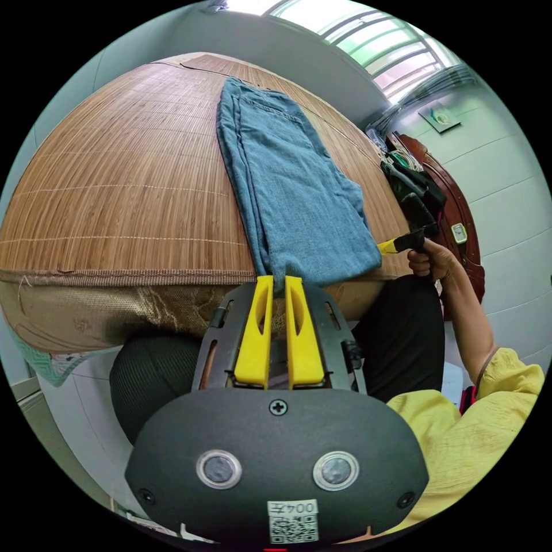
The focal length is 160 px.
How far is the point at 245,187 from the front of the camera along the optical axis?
0.540 ft

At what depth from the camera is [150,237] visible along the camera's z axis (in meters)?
0.114

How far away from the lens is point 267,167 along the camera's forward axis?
0.644 feet

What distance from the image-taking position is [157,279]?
0.112 metres

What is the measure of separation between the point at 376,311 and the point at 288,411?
0.353 m

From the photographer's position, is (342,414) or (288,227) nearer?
(342,414)

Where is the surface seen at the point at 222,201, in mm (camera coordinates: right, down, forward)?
(-61, -87, 159)

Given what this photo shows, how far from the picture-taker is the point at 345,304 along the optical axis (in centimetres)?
26.7

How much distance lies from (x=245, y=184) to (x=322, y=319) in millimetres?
167

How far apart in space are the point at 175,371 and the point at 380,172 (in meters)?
1.164

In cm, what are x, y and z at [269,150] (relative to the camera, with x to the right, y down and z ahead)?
(-1.4, -21.0, 21.3)

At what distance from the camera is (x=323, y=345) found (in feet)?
0.241

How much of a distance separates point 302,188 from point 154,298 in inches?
9.39

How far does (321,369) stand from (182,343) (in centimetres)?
12.3

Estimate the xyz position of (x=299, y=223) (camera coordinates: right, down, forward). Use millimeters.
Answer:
(28, -74, 200)

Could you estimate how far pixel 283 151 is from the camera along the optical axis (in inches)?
8.83

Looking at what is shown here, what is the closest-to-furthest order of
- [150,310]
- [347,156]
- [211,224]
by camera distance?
[150,310] → [211,224] → [347,156]

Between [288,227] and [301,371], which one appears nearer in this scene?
[301,371]

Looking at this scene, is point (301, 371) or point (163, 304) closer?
point (301, 371)

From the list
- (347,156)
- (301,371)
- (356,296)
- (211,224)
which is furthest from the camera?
(347,156)

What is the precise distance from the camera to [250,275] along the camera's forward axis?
159 millimetres

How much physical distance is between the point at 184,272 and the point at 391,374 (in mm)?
363

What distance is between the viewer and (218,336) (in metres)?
0.076
